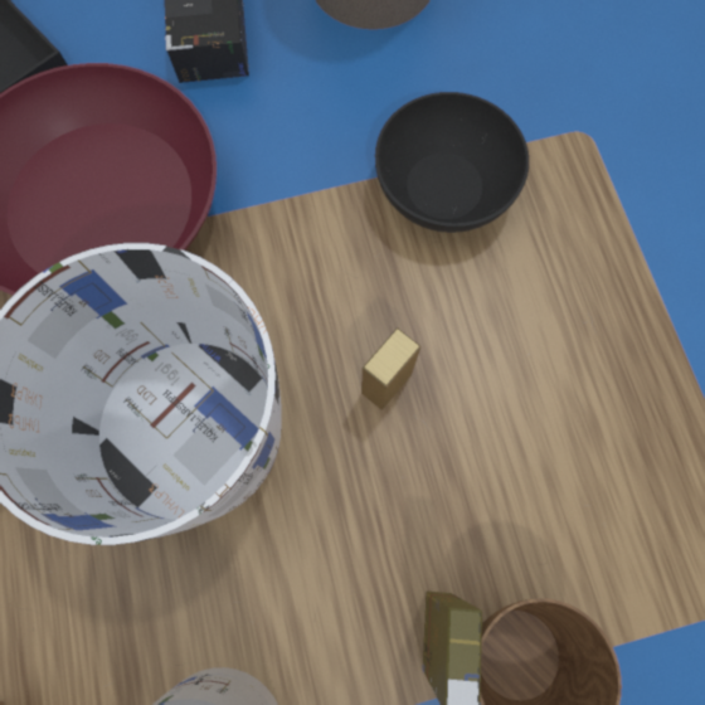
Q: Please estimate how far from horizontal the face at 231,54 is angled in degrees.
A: Roughly 90 deg.
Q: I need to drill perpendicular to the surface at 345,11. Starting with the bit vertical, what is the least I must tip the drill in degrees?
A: Roughly 88 deg.
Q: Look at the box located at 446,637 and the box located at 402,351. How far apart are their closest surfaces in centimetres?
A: Roughly 9 cm.
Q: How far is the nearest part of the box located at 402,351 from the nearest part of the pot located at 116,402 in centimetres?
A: Roughly 4 cm.
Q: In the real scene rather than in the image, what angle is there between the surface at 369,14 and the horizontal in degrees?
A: Roughly 88 deg.
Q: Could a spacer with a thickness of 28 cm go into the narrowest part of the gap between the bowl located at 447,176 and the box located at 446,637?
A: Nope.
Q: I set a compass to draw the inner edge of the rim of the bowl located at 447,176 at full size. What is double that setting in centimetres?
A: Roughly 8 cm.
